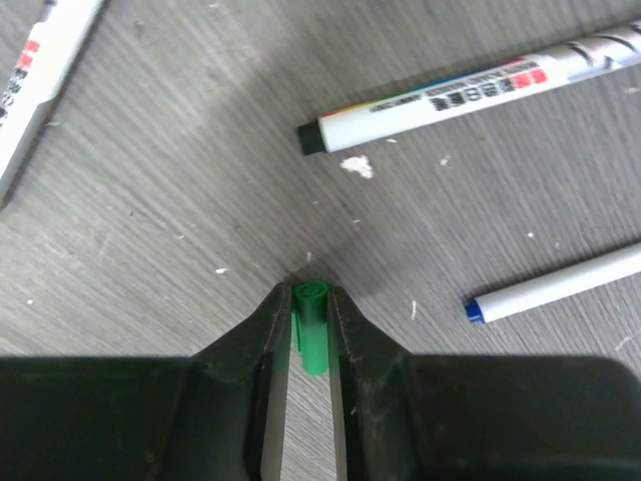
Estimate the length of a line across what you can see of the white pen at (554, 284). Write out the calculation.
True span ~ 1.0 cm
Endpoints: (551, 273), (560, 299)
Apparent span = sqrt((560 - 551)**2 + (299 - 273)**2) = 28 px
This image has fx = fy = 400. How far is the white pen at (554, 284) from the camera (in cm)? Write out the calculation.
Depth = focal length * true span / apparent span = 400 * 1.0 / 28 = 14.3 cm
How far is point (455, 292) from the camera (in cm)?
15.2
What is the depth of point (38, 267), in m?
0.144
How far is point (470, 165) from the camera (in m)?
0.125
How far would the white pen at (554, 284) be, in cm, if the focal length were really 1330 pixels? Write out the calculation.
Depth = focal length * true span / apparent span = 1330 * 1.0 / 28 = 47.5 cm
